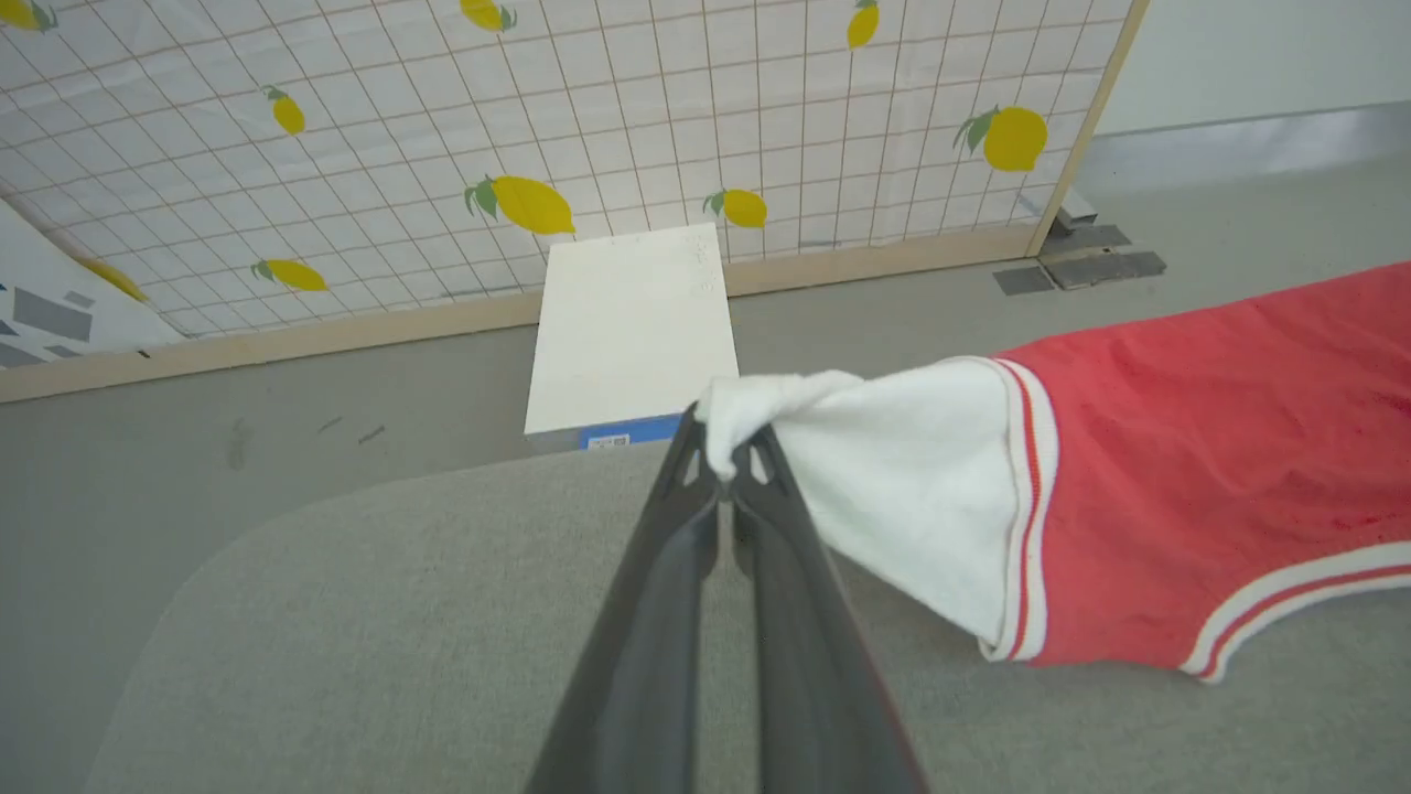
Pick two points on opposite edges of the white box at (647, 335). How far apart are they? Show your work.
Real size ~ 22.6 cm
Edges: (535, 352), (731, 324)
Size in the image = sqrt((731 - 535)**2 + (352 - 324)**2) = 198 px
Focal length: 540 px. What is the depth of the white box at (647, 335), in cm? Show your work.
Depth = focal length * real size / size in the image = 540 * 22.6 / 198 = 61.6 cm
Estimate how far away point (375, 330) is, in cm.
81.6
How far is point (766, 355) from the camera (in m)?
0.773
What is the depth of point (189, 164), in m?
0.576
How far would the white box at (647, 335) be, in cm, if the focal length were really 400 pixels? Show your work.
Depth = focal length * real size / size in the image = 400 * 22.6 / 198 = 45.7 cm
